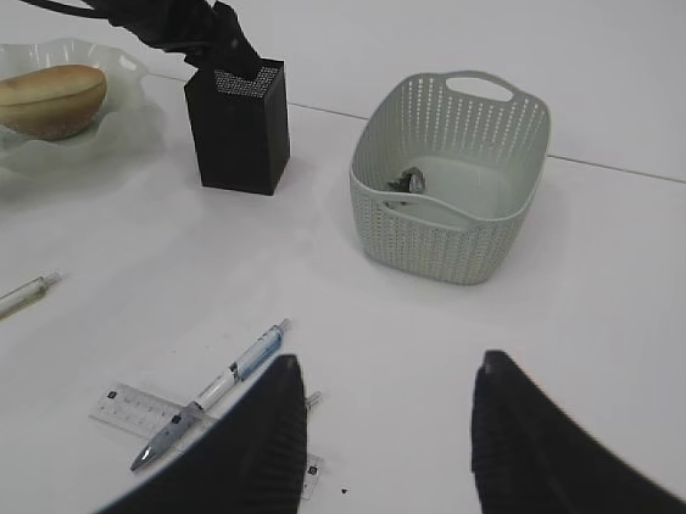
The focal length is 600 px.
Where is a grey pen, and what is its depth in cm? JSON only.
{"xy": [263, 347], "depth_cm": 45.5}
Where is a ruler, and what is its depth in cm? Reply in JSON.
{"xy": [134, 411], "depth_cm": 40.8}
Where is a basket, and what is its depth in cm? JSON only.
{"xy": [478, 149], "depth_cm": 63.8}
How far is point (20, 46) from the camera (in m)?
0.681
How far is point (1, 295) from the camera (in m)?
0.485
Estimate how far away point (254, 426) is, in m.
0.088
